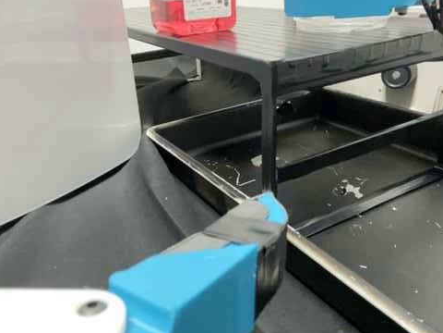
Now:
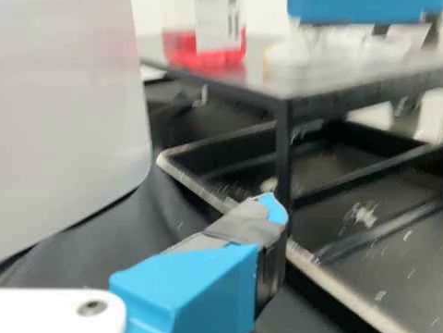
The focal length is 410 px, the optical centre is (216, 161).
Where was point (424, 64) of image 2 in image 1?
[416, 32]
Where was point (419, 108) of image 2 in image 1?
[413, 83]
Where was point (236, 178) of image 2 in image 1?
[226, 154]
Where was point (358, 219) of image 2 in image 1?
[347, 191]
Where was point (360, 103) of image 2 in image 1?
[349, 68]
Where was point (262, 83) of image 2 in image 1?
[249, 49]
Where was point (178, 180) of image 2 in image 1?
[167, 156]
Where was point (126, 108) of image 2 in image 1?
[113, 79]
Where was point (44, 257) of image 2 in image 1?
[29, 229]
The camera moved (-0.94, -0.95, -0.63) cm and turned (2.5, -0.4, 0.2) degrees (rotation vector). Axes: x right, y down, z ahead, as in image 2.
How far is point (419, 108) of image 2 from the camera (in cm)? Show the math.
Match in image 1: (413, 83)
Lens distortion: small
Without the rotation = (413, 83) rotated by (-2.5, 0.4, -0.2) degrees = (415, 100)
Parallax in y = 100 - 108 = -8 px, too small to triangulate
Estimated depth ≈ 58.5 cm
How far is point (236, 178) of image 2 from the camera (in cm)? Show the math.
Match in image 1: (226, 154)
Lens distortion: small
Without the rotation = (226, 154) rotated by (-2.5, 0.4, -0.2) degrees = (229, 172)
Parallax in x = 229 - 236 = -7 px, too small to triangulate
Estimated depth ≈ 52.2 cm
